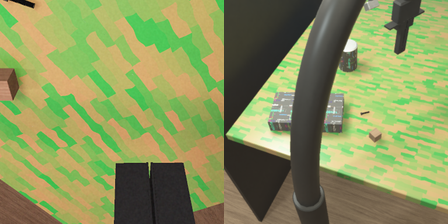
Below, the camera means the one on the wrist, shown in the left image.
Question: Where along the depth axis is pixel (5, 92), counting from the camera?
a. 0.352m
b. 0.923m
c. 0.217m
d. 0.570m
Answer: a.

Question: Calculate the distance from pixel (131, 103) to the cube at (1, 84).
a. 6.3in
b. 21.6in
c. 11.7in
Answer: a.

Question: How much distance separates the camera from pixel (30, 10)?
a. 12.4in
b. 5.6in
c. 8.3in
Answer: a.

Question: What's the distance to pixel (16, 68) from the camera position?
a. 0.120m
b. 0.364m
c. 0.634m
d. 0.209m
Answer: b.

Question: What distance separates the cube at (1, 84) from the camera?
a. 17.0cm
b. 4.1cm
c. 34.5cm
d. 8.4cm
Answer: c.

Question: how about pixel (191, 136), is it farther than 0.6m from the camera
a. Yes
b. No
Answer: b.

